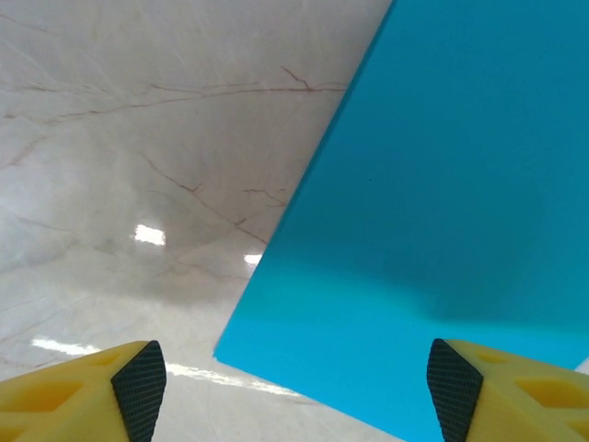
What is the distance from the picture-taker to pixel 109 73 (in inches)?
3.38

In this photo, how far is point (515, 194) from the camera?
0.091m

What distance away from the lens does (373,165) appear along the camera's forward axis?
0.090 metres

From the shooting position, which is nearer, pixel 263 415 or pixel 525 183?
pixel 525 183

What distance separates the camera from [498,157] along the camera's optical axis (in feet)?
0.287

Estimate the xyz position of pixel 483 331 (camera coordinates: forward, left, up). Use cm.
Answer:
(10.7, -5.8, -3.3)

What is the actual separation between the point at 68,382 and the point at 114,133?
0.190 feet

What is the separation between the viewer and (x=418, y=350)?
11.1cm

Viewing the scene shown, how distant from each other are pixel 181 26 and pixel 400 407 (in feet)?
0.422

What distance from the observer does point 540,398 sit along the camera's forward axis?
0.072m

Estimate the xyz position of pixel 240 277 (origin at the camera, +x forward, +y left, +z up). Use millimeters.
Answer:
(105, 14, -16)

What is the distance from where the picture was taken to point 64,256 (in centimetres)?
10.6

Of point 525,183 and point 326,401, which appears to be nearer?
point 525,183

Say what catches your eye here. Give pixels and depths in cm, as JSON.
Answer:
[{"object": "sheet", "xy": [442, 212], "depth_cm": 9.4}]

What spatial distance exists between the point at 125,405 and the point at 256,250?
0.047 metres

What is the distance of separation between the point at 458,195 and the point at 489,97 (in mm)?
24

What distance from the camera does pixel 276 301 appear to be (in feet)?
0.351

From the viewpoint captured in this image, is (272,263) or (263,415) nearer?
(272,263)
